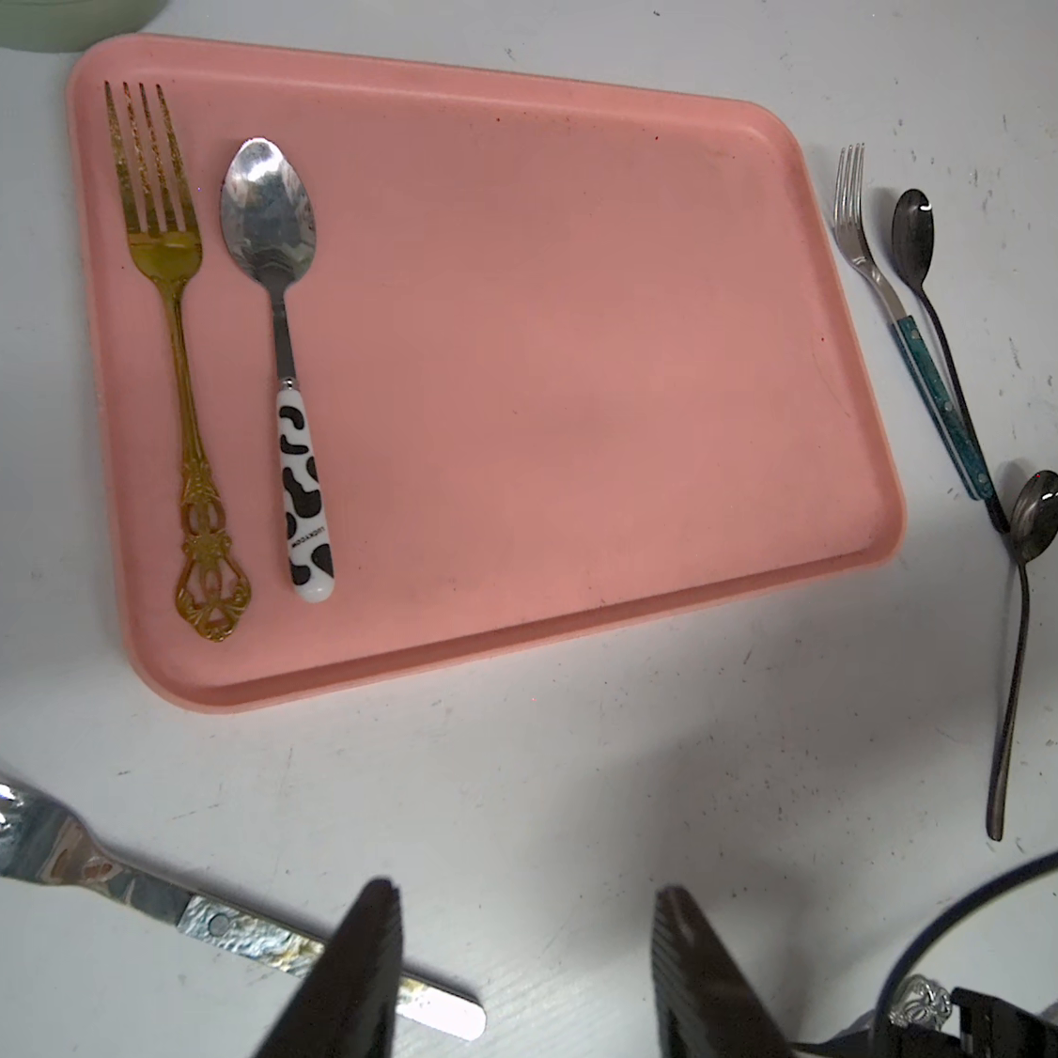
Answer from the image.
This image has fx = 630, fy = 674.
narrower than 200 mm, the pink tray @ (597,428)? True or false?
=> false
